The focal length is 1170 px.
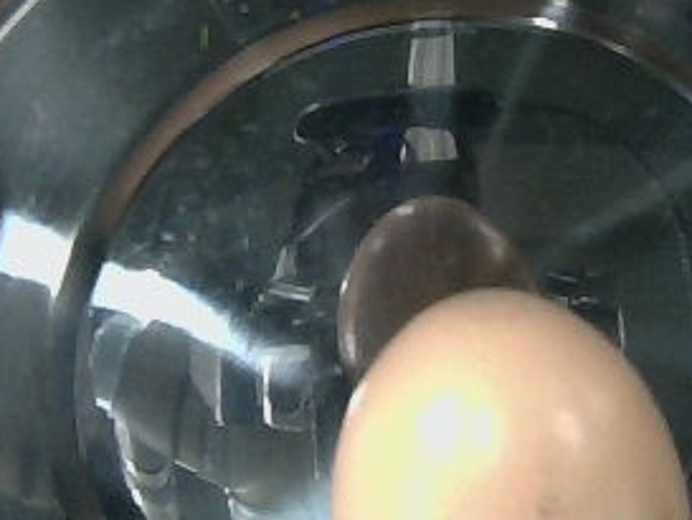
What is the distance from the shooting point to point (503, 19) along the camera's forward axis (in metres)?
0.18

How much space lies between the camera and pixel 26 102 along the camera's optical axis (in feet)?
0.55

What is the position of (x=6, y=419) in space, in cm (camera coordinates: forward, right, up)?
(18.2, -5.1, -2.4)

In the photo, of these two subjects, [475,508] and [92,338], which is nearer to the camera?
[475,508]

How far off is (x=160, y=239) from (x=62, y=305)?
1.8cm

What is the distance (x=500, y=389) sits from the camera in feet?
0.44

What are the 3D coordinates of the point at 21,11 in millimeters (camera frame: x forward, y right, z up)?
(162, -44, 34)

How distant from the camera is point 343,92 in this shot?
0.18 metres

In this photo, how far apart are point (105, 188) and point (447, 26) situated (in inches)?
2.29

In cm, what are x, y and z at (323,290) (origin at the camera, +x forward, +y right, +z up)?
(18.7, -0.4, -0.5)

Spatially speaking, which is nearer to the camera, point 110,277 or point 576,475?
point 576,475

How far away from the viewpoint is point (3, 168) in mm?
172

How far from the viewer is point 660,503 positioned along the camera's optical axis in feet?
0.45

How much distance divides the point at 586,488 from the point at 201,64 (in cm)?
8.8

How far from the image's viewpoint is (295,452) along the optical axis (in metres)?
0.19

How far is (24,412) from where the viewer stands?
0.602ft

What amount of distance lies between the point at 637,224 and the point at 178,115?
0.07 m

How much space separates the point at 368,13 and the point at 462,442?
0.246 feet

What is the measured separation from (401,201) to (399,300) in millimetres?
16

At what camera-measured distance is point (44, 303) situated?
183 millimetres

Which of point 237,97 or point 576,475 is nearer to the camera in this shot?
point 576,475
